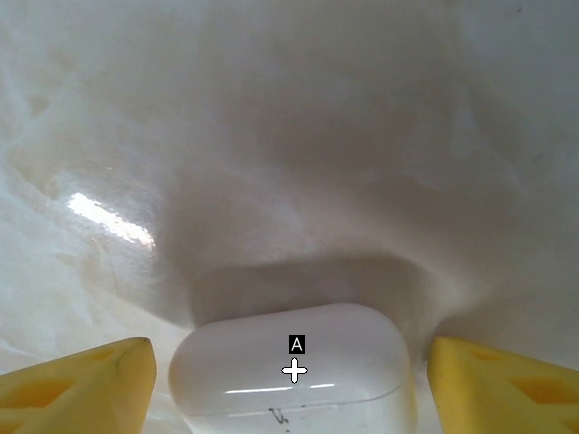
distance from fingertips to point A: 1.6 centimeters.
